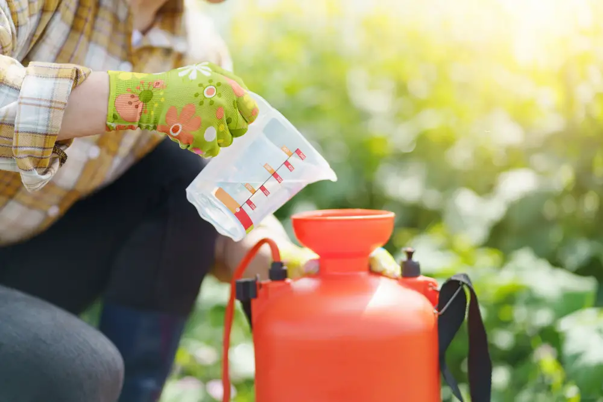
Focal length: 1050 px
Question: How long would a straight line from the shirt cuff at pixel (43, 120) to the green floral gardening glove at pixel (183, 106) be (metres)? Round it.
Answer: 0.14 metres

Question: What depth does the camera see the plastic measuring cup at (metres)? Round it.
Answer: 1.19 metres

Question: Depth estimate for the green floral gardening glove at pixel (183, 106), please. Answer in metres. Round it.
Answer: 1.09 metres

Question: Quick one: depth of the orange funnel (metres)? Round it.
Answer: 1.22 metres

